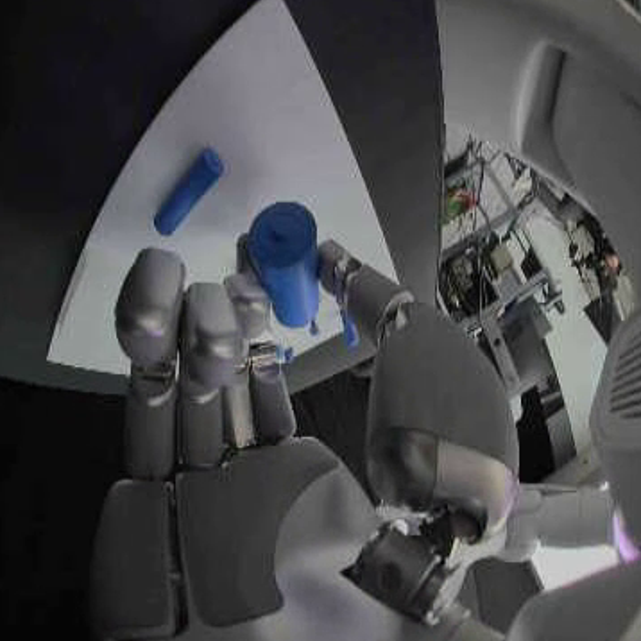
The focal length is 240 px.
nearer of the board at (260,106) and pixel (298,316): board at (260,106)
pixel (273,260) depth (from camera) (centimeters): 11
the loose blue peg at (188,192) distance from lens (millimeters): 107
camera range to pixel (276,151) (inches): 5
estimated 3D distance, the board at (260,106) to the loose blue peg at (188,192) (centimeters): 5
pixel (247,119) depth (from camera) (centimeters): 10
